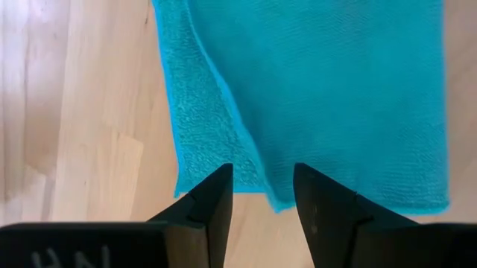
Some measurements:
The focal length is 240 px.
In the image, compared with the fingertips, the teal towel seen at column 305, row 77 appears higher.
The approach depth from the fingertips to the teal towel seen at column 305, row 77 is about 1.7 in.
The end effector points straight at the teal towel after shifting 1.1 in right and 1.6 in up.
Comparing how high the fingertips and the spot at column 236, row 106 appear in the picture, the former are lower.
